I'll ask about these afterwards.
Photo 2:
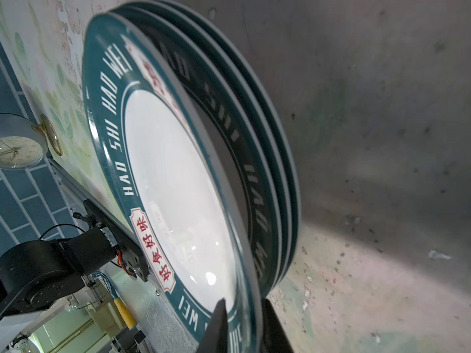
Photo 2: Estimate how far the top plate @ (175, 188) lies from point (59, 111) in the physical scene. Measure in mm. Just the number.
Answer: 298
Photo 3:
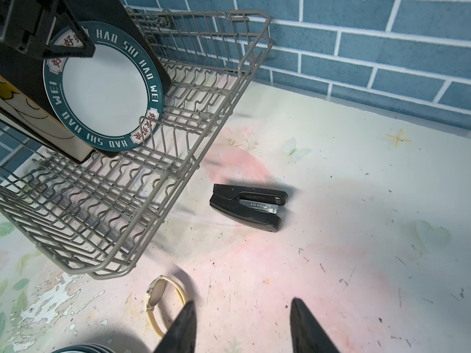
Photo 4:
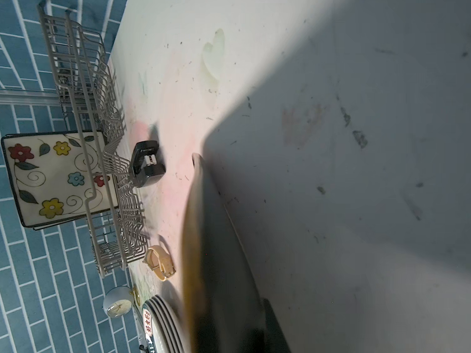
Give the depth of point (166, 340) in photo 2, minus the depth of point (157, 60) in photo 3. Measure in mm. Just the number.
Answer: 73
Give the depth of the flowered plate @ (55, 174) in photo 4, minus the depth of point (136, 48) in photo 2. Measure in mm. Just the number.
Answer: 490
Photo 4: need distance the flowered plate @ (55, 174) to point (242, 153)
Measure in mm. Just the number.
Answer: 619
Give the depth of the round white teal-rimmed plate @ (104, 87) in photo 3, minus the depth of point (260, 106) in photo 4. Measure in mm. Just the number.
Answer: 198
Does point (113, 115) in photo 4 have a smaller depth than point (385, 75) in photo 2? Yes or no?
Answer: no
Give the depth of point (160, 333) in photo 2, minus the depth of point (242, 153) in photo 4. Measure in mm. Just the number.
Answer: 338
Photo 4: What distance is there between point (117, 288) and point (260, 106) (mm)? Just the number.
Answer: 771
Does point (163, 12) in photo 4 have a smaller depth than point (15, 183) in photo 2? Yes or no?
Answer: yes
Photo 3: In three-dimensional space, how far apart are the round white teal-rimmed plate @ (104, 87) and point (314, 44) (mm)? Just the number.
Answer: 349
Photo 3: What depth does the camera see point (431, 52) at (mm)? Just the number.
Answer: 284
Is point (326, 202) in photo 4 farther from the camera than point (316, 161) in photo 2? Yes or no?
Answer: yes
